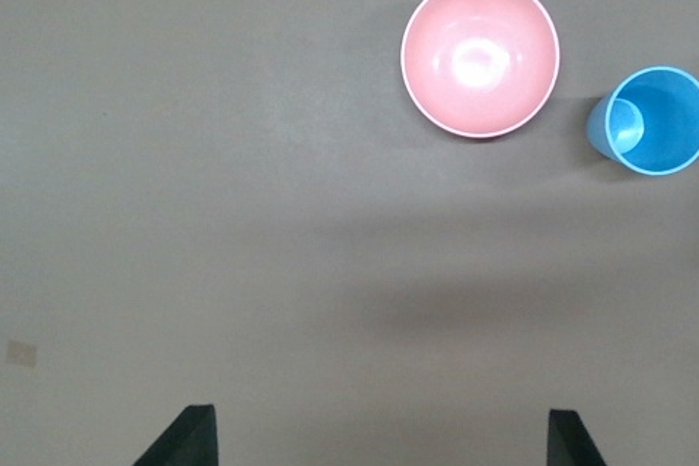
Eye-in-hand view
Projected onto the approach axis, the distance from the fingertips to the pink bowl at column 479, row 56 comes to 376mm.
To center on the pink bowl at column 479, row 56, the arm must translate right.
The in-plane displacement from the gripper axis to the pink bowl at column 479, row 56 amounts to 65mm to the right and 165mm up.
